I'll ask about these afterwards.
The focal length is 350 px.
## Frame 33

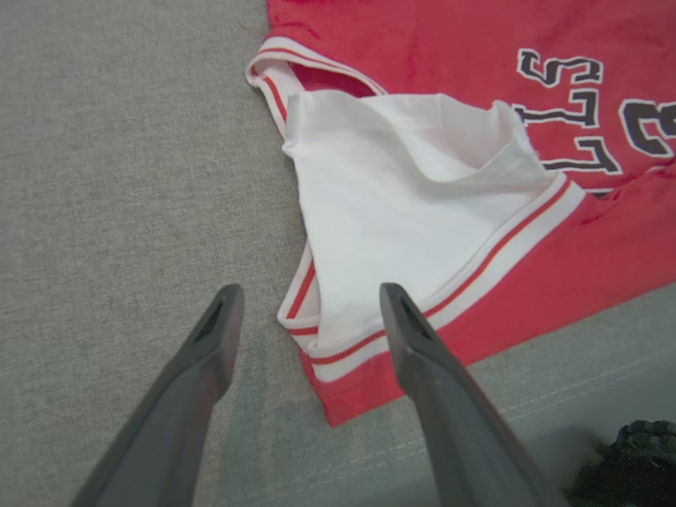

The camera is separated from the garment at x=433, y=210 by 0.16 m.
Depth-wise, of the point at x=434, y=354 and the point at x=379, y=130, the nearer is the point at x=434, y=354.
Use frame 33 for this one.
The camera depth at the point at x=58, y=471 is 0.13 m.
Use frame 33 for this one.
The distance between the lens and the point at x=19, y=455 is 0.12 m.
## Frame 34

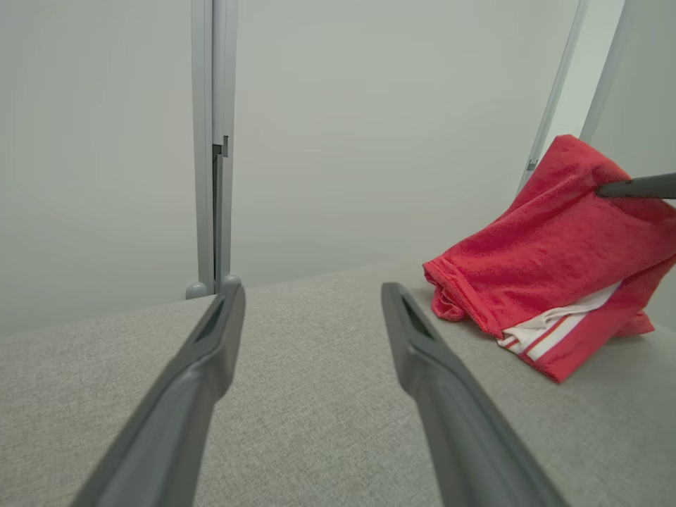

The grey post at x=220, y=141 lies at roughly 0.56 m from the camera.
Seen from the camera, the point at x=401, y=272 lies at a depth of 0.48 m.
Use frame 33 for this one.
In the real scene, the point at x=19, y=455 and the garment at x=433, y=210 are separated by 0.19 m, point to point.
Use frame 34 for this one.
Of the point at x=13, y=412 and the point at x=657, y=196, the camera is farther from the point at x=657, y=196.
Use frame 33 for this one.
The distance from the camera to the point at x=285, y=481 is 0.14 m.
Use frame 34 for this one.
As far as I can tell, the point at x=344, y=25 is 0.60 m from the camera.
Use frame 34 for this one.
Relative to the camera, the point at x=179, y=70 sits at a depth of 0.48 m.
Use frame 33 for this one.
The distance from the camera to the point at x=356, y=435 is 0.15 m.
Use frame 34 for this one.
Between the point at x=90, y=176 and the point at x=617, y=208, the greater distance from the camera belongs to the point at x=90, y=176.
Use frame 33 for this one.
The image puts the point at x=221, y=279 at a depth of 0.15 m.
